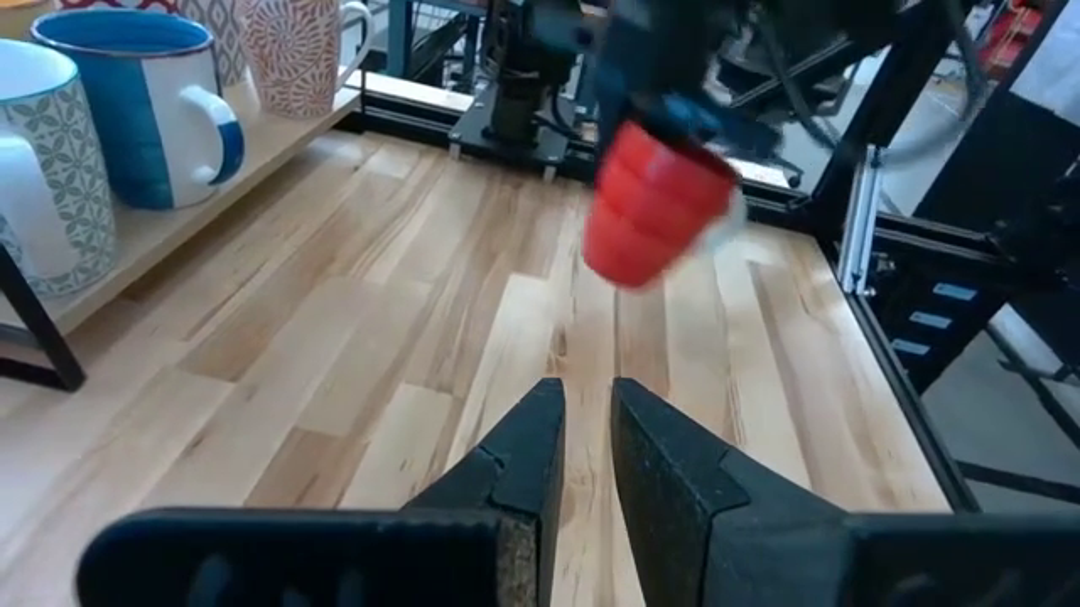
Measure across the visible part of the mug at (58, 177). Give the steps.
True span: about 11.9 cm
Endpoints: (58, 53), (58, 295)
Span in pixels = 295 - 53 = 242 px
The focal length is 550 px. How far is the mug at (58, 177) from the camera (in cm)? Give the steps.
Depth = focal length * true span / span in pixels = 550 * 11.9 / 242 = 27.0 cm
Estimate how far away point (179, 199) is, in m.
0.35
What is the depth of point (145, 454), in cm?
27.4
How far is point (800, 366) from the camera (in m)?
0.43
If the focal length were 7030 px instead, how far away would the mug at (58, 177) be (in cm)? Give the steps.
Depth = focal length * true span / span in pixels = 7030 * 11.9 / 242 = 345.7 cm
